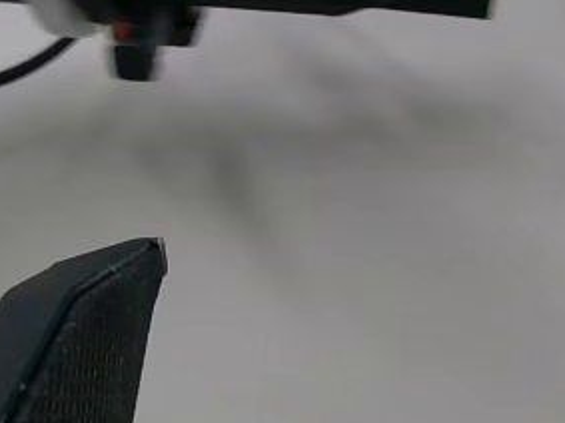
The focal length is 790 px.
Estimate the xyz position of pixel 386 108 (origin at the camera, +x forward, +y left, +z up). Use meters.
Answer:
(0.303, -0.040, 0.040)

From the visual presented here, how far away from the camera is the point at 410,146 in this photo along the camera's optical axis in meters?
0.28

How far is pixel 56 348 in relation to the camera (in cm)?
7.3

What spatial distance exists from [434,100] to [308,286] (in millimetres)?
102

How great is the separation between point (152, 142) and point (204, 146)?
0.068ft

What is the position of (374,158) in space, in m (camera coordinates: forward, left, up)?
(0.282, -0.033, 0.019)

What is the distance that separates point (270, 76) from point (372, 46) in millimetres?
46

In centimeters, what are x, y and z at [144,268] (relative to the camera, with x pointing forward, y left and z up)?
(9.8, 1.7, -0.7)

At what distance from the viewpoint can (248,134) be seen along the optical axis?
301 mm

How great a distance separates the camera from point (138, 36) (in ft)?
0.81

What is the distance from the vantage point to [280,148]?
0.961 ft

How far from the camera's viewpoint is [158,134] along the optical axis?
30.7cm

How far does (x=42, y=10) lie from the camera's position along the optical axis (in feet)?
0.80

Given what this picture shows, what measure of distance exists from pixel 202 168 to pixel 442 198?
3.45 inches

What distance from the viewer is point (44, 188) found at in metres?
0.29

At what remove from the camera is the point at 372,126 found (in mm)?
295
